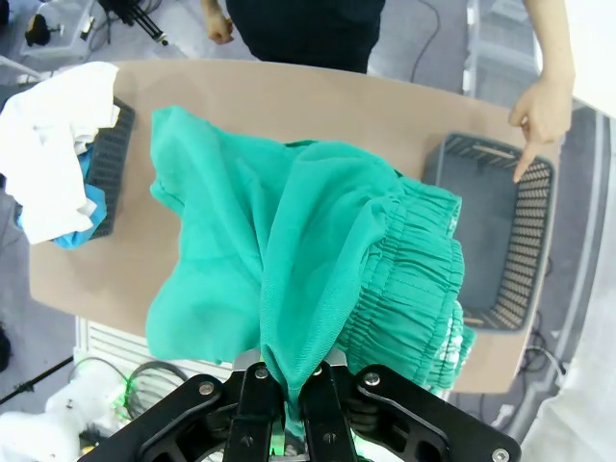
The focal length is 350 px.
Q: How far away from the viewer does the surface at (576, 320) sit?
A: 145.6 centimeters or so.
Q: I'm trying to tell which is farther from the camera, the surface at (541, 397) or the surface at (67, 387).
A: The surface at (541, 397).
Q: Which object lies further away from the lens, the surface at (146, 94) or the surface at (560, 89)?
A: The surface at (146, 94) lies farther out.
